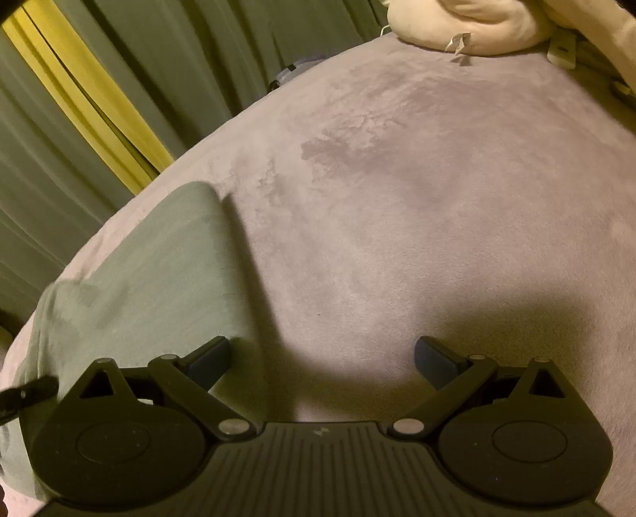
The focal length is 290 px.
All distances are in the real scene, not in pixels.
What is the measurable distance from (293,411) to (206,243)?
0.123m

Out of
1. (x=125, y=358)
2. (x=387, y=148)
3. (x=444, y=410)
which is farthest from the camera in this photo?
(x=387, y=148)

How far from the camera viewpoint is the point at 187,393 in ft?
0.220

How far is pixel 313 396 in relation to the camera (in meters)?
0.149

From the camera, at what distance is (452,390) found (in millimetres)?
70

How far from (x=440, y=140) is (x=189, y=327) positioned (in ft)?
0.706

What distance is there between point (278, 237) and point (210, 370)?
12.7 centimetres

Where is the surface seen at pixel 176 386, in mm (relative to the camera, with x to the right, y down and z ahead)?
(-41, 33, 70)

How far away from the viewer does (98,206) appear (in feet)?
3.310

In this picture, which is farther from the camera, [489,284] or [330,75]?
[330,75]

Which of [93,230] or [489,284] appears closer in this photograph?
[489,284]

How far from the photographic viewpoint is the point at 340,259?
185 millimetres

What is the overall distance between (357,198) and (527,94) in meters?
0.194

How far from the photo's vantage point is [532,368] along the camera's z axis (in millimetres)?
72

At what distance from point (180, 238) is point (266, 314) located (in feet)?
0.296

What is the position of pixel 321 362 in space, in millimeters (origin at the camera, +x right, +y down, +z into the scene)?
(-3, 52, 157)

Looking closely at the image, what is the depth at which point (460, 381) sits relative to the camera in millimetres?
74

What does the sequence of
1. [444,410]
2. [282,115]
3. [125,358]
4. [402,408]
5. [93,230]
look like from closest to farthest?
[444,410], [402,408], [125,358], [282,115], [93,230]

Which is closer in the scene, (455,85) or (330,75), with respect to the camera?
(455,85)

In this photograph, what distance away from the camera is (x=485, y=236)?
0.152 m

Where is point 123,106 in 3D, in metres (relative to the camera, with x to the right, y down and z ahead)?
(-0.743, -0.583, 0.778)

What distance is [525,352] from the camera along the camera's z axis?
0.115m

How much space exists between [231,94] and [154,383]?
1183 mm
